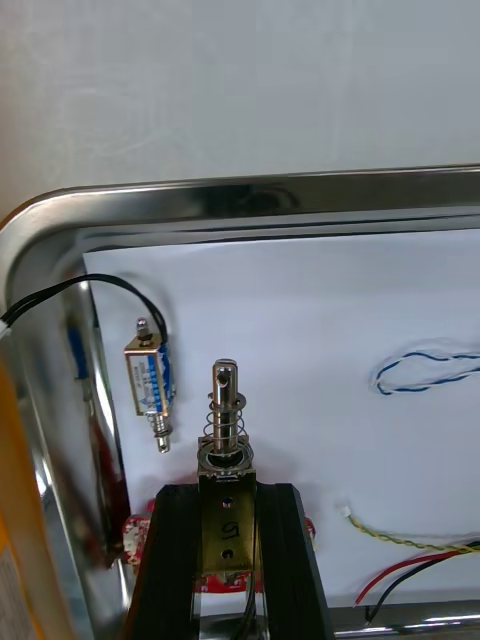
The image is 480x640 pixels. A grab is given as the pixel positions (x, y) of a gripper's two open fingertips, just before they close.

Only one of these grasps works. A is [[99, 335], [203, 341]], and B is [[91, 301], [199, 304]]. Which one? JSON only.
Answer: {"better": "A", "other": "slips"}

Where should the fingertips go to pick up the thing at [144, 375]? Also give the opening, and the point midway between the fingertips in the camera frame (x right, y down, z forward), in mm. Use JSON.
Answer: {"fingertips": [[109, 380], [199, 375]], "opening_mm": 38, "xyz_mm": [-32, 28, 164]}

